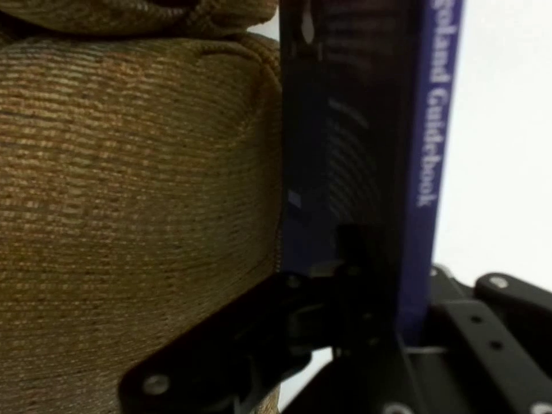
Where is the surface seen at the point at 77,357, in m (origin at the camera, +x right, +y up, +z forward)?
(-0.079, -0.060, 0.171)

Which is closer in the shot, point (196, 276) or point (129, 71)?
point (129, 71)

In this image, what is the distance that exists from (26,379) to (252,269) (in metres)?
0.11

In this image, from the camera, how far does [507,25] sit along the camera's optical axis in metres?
0.32

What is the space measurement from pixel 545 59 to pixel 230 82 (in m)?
0.28

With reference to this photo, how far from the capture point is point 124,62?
17.0 centimetres

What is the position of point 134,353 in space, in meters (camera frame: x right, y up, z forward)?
(-0.062, -0.064, 0.187)

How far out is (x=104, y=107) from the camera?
0.16 metres

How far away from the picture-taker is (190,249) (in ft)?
0.61

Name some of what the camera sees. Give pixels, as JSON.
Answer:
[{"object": "book", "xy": [353, 132]}]

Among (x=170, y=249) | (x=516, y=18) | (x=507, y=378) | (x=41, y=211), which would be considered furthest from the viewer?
(x=516, y=18)

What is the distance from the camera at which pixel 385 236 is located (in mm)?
112

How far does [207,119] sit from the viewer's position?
179 mm

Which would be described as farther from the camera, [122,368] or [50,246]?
[122,368]

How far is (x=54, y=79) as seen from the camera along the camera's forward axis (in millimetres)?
161

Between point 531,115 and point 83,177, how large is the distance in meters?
0.34

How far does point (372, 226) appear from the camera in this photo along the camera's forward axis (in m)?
0.12

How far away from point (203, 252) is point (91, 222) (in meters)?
0.05
